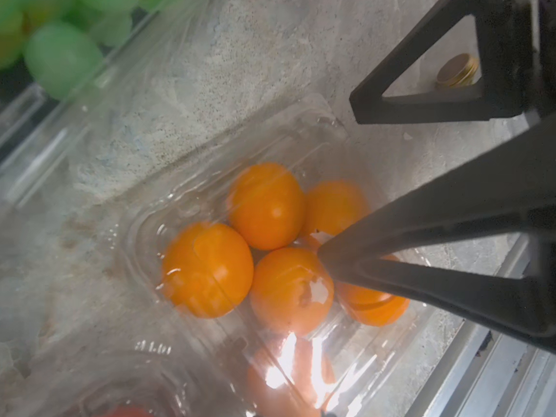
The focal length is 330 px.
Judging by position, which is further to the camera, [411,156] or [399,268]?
[411,156]

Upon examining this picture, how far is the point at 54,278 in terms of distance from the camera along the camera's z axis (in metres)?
0.11

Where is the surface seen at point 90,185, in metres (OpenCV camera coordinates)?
(-0.068, -0.007, 0.125)

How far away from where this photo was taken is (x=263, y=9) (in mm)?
173

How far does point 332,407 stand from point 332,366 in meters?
0.02

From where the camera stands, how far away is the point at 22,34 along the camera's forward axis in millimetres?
81

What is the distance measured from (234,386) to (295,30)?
0.533 ft

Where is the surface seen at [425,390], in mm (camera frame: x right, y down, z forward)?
(77, 89, 157)

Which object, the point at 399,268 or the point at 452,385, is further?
the point at 452,385

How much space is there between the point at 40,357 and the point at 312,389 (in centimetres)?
9.9

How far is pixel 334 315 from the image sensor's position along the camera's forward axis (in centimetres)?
14.6

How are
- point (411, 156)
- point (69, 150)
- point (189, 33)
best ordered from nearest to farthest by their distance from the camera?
point (69, 150) < point (189, 33) < point (411, 156)

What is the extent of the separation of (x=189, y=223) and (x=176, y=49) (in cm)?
7.2

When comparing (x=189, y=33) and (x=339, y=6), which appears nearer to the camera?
(x=189, y=33)

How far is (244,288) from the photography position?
0.12 meters

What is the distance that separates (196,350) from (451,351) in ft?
0.45

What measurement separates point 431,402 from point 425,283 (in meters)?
0.10

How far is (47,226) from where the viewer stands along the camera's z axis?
11.7cm

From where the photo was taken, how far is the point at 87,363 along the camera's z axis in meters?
0.11

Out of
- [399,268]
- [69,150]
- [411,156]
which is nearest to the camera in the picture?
[399,268]

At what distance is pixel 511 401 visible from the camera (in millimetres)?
174

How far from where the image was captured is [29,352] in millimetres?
106

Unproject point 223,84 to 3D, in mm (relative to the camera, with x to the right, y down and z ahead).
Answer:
(-25, -52, 155)
